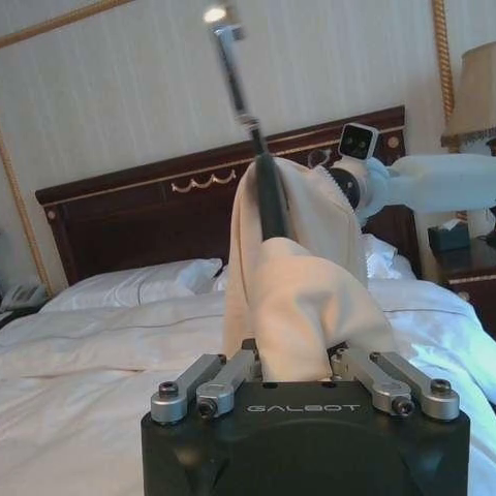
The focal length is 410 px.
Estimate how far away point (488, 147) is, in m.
1.705
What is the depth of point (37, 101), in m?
2.166
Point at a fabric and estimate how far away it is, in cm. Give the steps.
Location: (186, 278)
Endpoints: (49, 301), (214, 274)
Apparent size = √((214 − 49)² + (301 − 274)²) = 167 px
True size ≈ 79.8 cm
Distance = focal length × true size ÷ apparent size = 410 × 79.8 ÷ 167 = 195.9 cm
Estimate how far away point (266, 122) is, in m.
1.940
